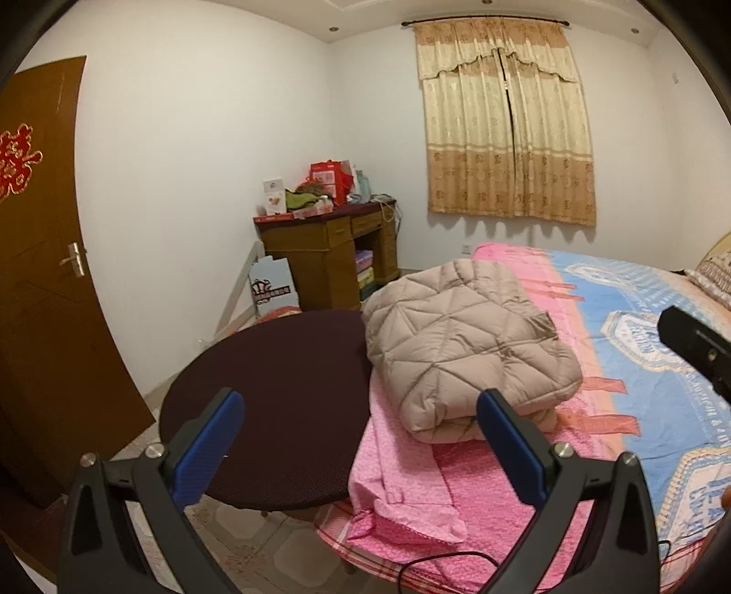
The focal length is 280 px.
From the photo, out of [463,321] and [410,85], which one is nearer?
[463,321]

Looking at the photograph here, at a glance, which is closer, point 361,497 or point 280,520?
point 361,497

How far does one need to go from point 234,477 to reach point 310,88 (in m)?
2.715

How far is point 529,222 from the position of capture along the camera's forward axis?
1.862 m

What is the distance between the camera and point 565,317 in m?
0.591

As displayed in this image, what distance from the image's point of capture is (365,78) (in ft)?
6.370

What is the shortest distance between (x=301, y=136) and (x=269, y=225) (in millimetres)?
893

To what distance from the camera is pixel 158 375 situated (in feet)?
3.956

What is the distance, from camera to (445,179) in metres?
2.025

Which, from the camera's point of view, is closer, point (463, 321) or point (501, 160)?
point (463, 321)

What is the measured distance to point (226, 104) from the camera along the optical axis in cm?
128.0

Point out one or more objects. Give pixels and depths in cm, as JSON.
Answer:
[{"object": "round dark table", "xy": [283, 402], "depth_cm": 42.8}]

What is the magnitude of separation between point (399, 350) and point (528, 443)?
0.297 meters

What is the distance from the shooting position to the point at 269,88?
60.07 inches

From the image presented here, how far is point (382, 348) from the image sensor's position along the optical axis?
40.3cm

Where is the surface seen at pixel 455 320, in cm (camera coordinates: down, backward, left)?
(1.4, -35.6, -13.1)

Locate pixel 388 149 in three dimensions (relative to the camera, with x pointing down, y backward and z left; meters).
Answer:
(-1.429, -2.177, -0.284)

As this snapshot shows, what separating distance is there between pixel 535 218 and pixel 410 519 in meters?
2.314
